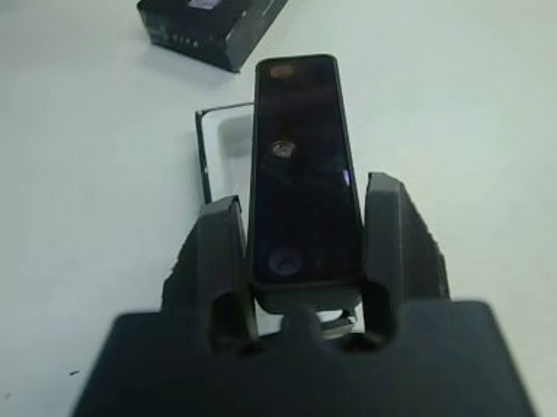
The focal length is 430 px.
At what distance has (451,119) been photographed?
22.0cm

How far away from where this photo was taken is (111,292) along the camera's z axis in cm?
18.7

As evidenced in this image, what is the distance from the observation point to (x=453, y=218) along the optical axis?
0.640ft

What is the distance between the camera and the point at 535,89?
22.8 centimetres

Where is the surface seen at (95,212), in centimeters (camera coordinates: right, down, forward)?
(-8.3, 0.2, 20.4)

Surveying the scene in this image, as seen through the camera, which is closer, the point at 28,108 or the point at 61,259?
the point at 61,259

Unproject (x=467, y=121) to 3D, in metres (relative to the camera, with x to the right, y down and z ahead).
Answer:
(0.099, -0.046, 0.220)

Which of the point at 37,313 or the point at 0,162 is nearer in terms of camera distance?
the point at 37,313

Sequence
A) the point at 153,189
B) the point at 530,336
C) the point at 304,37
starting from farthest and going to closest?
the point at 304,37 → the point at 153,189 → the point at 530,336

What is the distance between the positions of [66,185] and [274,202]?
143 mm

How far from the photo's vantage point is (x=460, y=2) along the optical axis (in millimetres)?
260

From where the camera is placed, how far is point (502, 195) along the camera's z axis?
0.656 feet

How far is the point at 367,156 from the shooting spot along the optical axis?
0.697ft

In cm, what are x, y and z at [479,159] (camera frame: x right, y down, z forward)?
(10.0, -2.5, 20.9)

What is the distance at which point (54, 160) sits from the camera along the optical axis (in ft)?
0.714

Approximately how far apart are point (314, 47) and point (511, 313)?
0.172 m

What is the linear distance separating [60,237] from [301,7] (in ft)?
0.605

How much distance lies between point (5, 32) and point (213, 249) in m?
0.244

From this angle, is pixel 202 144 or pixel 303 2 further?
pixel 303 2

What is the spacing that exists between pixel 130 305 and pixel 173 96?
11.1cm

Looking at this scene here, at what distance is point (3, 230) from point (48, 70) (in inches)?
3.71

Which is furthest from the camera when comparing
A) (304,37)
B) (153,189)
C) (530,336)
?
(304,37)

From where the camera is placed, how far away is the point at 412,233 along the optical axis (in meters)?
0.089
